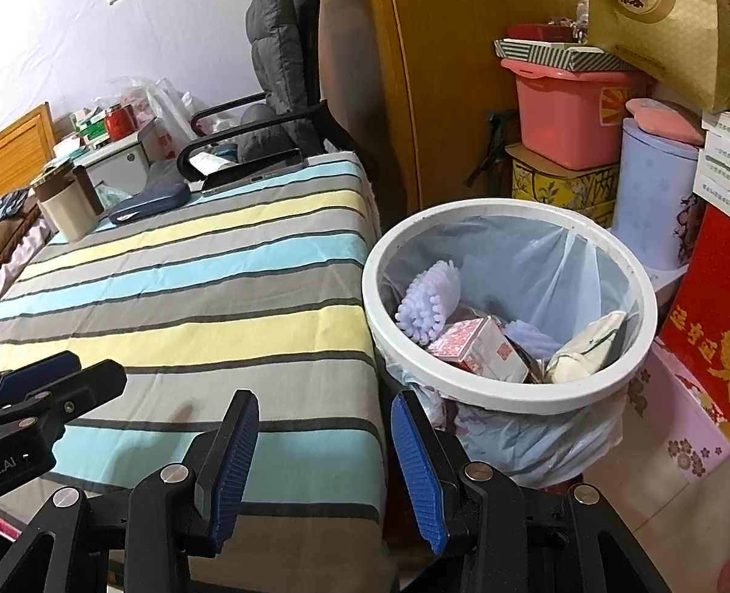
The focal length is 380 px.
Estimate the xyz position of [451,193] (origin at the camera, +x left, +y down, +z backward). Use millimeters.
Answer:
(-203, -237, -827)

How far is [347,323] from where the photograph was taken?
0.263m

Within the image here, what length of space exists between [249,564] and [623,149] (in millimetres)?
808

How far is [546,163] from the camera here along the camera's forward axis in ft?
2.234

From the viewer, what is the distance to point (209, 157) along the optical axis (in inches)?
27.35

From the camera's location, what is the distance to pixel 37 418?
86mm

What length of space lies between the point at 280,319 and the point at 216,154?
2.389 feet

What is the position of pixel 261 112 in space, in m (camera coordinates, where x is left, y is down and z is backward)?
(0.221, -0.415, -0.745)

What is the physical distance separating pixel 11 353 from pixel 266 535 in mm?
389

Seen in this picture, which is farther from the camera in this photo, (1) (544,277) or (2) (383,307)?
(1) (544,277)

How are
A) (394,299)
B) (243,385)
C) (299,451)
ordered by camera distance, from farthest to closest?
(394,299) → (243,385) → (299,451)

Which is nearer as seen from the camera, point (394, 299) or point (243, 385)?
point (243, 385)

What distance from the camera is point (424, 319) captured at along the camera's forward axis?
25.0cm

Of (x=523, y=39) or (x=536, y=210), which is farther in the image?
(x=523, y=39)

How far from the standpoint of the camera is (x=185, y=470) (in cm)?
7.1

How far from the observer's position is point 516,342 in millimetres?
253

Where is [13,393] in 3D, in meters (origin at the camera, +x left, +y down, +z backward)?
(0.185, 0.051, -0.128)

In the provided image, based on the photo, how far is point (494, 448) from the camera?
0.235m

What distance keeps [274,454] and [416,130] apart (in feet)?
2.281

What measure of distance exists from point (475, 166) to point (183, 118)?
36.81 inches

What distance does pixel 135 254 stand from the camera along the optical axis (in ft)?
1.334

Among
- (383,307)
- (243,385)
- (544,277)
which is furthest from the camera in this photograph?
(544,277)

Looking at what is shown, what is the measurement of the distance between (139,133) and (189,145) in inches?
17.78
